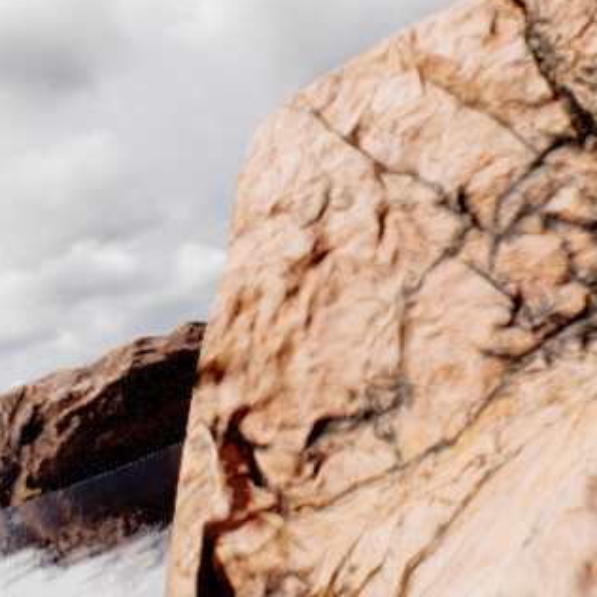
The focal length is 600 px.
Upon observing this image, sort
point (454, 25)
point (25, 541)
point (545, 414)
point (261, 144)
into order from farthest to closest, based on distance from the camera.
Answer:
1. point (25, 541)
2. point (261, 144)
3. point (454, 25)
4. point (545, 414)

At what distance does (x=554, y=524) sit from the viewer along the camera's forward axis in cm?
1430

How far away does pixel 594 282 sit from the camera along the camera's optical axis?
95.8 feet

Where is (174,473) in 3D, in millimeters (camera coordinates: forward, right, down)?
(69094, -13628, 18278)

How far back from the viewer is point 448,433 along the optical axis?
31.1 metres

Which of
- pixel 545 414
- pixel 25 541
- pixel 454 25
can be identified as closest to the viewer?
pixel 545 414

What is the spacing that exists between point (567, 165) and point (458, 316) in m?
9.34

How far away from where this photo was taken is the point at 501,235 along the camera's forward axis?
106 feet

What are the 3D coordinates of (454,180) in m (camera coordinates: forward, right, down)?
(34.35, 8.87, -6.98)

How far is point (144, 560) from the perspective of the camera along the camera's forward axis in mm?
44131

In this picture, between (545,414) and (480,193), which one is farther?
(480,193)

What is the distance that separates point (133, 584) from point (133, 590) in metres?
1.03

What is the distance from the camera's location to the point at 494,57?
32089mm

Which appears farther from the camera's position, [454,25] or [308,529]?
[454,25]

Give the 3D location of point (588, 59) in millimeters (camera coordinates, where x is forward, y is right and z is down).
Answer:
(28262, 13913, -11624)

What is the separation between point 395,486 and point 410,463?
4.44 feet

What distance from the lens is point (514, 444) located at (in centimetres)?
2563

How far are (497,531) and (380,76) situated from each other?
103 feet

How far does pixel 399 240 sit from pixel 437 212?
2.81 meters

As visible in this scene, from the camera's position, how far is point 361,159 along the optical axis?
39070 mm

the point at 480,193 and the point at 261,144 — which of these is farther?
the point at 261,144

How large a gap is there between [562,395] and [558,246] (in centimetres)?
750

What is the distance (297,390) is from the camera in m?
37.3
